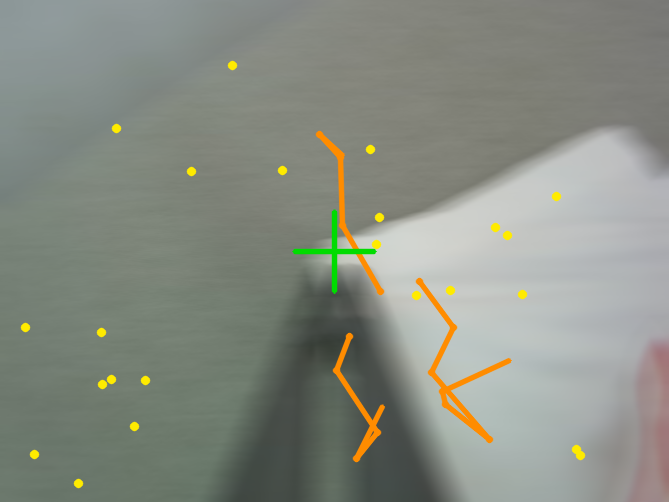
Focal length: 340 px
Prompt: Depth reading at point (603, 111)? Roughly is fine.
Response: ~140mm

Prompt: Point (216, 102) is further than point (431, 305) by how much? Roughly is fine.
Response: ~36mm

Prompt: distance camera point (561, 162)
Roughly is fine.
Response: ~132mm

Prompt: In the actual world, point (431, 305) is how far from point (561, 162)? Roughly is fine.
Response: ~77mm

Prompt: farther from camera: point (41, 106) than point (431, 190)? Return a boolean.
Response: True

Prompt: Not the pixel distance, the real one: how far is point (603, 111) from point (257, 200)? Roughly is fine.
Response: ~147mm

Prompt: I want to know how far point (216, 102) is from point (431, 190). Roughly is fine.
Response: ~103mm

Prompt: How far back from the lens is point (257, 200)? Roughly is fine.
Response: ~139mm

